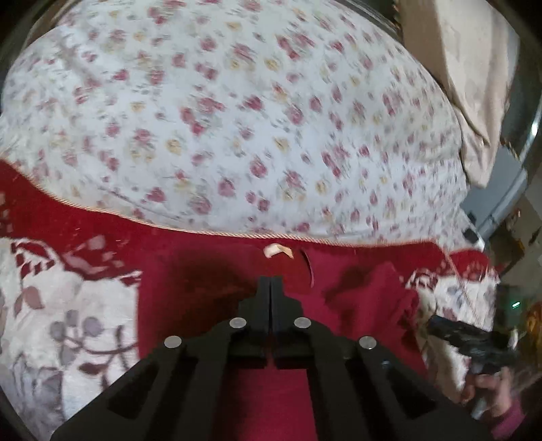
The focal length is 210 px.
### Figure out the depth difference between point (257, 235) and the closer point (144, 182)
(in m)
0.091 m

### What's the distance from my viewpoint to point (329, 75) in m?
0.302 m

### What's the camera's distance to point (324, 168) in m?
0.358 m

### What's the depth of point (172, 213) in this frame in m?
0.306 m

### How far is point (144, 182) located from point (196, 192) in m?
0.087 m

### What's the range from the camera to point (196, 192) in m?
0.303 m

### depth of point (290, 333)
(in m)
0.080 m

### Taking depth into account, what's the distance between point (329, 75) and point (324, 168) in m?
0.186 m

